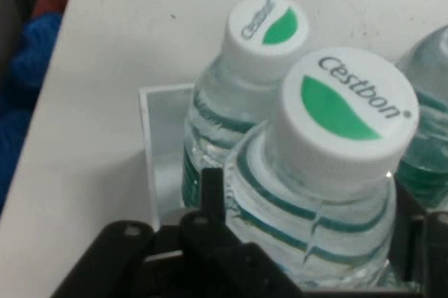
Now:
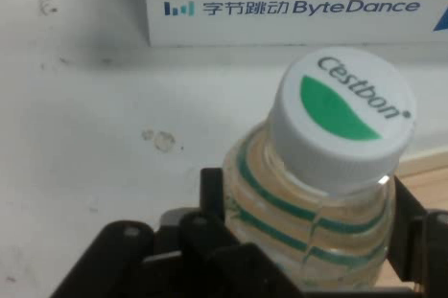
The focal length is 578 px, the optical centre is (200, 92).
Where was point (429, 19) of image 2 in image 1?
out of view
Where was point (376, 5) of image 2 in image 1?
out of view
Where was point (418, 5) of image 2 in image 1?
out of view
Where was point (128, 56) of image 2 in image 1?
out of view
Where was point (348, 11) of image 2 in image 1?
out of view
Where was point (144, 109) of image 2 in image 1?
out of view
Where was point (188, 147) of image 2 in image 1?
out of view
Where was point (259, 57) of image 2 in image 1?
out of view
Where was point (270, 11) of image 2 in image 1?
out of view
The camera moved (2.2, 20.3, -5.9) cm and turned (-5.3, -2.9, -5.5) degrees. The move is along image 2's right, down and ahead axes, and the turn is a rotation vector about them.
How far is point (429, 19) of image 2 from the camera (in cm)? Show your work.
Match in image 1: out of view, so can't triangulate
Depth ≈ 35.2 cm
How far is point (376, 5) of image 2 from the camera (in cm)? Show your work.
Match in image 1: out of view, so can't triangulate
Depth ≈ 34.0 cm
